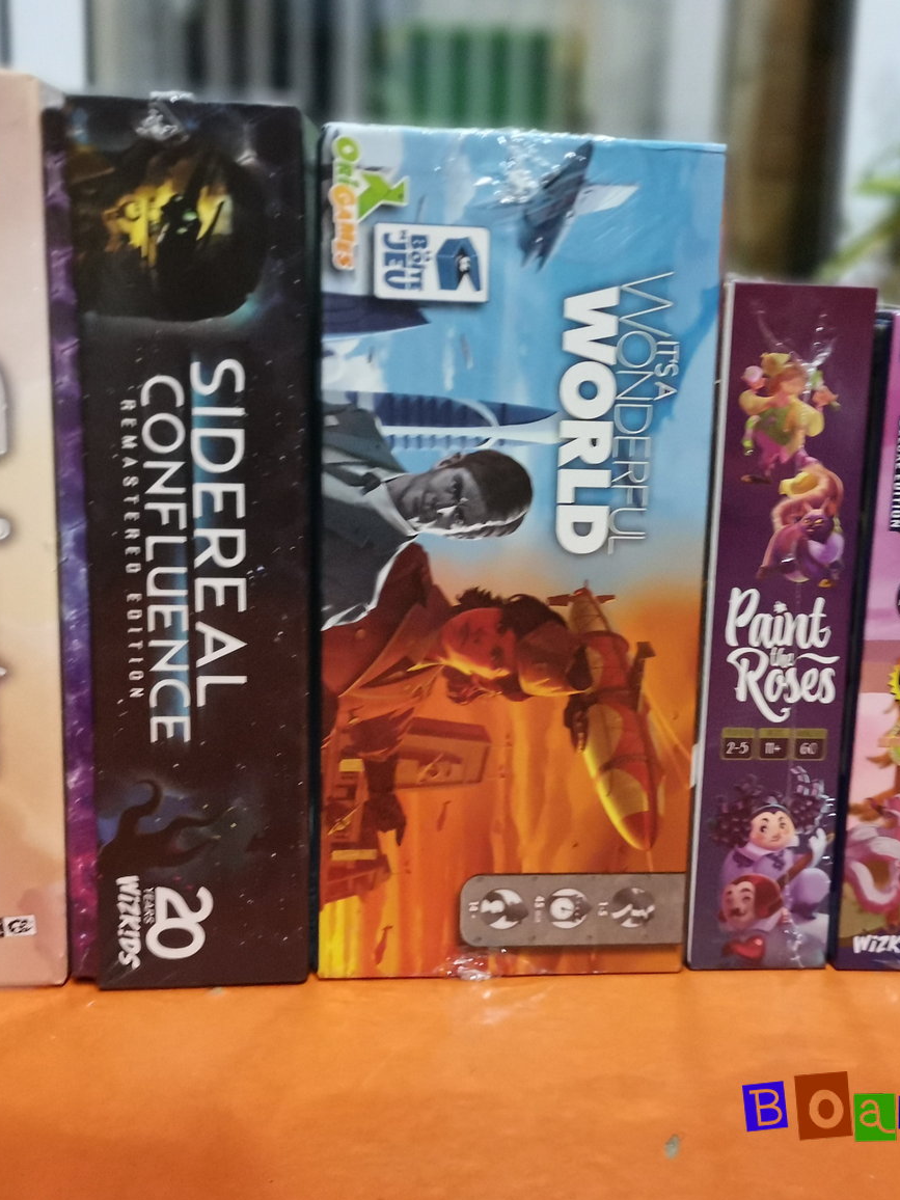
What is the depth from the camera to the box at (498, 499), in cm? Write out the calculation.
Opposite edges: (514, 128), (514, 977)
Real size parallel to the image plane ≈ 34.4 cm
Size in the image = 977 − 128 = 849 px
Focal length ≈ 1400 px
Depth = focal length × real size ÷ size in the image = 1400 × 34.4 ÷ 849 = 56.7 cm
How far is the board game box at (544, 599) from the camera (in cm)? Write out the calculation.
Opposite edges: (524, 130), (514, 977)
Real size parallel to the image plane ≈ 34.3 cm
Size in the image = √((524 − 514)² + (977 − 130)²) = 847 px
Depth = focal length × real size ÷ size in the image = 1400 × 34.3 ÷ 847 = 56.7 cm
